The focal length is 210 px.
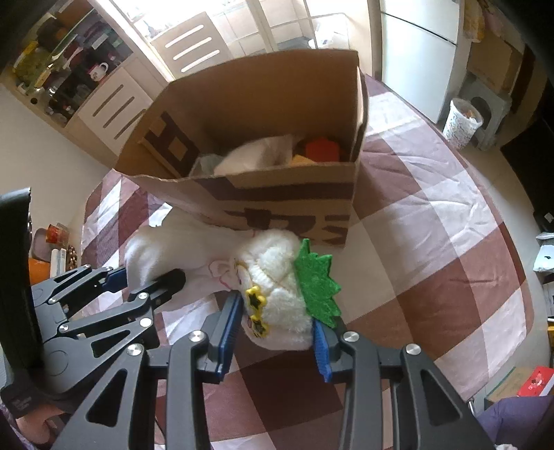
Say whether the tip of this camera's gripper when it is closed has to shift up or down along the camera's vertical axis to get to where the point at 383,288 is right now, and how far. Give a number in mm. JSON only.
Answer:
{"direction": "down", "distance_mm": 25}

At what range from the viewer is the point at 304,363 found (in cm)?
21.0

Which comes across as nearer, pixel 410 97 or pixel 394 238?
pixel 394 238

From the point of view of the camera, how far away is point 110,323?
0.249 ft

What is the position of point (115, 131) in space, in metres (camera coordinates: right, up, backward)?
(-0.908, 0.586, -0.843)

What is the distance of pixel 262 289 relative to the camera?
9.5cm

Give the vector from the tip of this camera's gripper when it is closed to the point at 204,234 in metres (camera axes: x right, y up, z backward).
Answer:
(-0.054, 0.036, -0.025)

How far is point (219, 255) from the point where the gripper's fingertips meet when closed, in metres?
0.053

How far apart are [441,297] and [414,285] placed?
0.139 ft

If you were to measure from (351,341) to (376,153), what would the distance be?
277mm

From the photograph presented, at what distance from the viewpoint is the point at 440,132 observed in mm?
244

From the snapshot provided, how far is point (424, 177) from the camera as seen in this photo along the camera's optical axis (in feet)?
0.769

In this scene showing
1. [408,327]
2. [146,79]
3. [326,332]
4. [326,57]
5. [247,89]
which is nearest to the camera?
[326,332]

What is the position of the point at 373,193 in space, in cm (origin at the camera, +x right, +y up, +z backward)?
(12.8, 5.3, -25.0)

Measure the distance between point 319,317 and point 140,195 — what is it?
44.2 centimetres

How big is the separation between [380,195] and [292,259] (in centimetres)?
20.2

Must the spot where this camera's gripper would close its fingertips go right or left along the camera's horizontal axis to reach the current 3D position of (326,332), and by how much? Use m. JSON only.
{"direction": "right", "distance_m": 0.021}

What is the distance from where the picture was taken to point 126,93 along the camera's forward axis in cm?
72.5

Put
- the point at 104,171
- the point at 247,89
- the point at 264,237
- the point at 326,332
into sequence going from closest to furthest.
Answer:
the point at 326,332, the point at 264,237, the point at 247,89, the point at 104,171

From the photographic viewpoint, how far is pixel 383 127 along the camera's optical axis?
0.276m

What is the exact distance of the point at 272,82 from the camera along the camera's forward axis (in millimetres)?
198

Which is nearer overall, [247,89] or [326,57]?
[326,57]

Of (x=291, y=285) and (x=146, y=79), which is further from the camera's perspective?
(x=146, y=79)

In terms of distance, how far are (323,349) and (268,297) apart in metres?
0.034

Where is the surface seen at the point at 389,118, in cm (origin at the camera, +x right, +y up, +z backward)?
(19.4, 19.5, -27.9)

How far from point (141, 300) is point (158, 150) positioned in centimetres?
19.6

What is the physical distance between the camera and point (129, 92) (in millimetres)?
730
